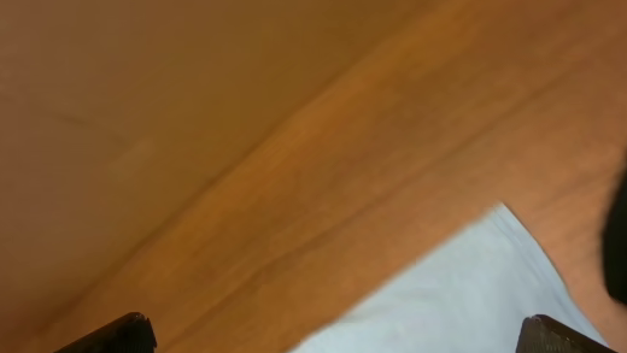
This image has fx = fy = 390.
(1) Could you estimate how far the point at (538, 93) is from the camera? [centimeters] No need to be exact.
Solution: Close to 33 cm.
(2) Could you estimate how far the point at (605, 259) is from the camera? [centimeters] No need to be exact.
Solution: Close to 25 cm.
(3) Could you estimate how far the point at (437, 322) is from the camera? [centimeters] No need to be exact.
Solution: Close to 31 cm.
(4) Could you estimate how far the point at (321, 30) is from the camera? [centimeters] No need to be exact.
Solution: Close to 42 cm.
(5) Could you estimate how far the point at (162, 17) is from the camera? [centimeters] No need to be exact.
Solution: Close to 35 cm.
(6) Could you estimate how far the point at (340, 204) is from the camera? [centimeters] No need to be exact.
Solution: Close to 40 cm.
